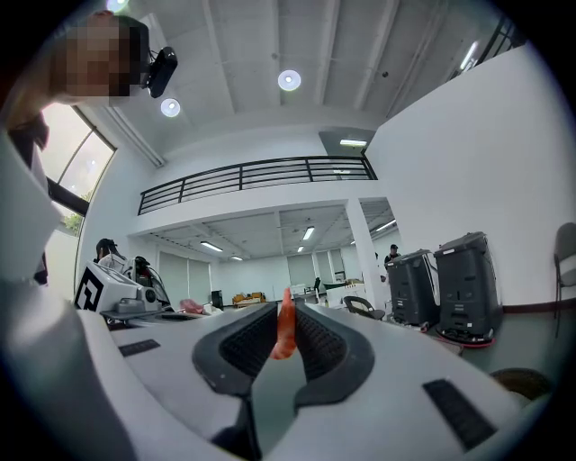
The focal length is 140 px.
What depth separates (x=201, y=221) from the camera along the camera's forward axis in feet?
8.155

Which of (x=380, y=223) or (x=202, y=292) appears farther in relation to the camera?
(x=202, y=292)

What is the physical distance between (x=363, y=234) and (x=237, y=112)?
15.070 ft

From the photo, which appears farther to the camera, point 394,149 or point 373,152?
point 373,152

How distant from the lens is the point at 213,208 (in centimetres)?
243.4

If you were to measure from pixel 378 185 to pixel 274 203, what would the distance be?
7.689ft

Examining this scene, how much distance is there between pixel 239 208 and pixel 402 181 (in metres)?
3.180

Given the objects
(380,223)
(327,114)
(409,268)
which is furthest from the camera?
(380,223)

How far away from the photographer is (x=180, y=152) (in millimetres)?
2896

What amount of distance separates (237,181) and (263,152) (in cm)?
100.8

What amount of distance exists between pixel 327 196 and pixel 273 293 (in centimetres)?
518.4

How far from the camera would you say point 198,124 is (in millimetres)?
2875

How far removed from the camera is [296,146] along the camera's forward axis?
3062mm

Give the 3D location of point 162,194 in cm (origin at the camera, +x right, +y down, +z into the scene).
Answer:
(-307.6, -98.7, 259.2)

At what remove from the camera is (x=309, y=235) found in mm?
4234

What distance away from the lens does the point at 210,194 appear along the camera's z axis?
8.692 ft

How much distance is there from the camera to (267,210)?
2568mm

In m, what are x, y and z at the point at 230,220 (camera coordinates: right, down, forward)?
(-1.257, -0.328, 2.908)

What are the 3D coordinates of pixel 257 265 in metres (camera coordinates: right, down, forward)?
(-1.374, 1.440, 6.262)

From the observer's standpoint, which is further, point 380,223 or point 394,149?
point 380,223

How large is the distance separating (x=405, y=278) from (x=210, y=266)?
279.15 inches

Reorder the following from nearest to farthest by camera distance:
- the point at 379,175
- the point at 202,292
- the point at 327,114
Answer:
the point at 379,175 < the point at 327,114 < the point at 202,292

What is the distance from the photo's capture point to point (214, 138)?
9.425ft
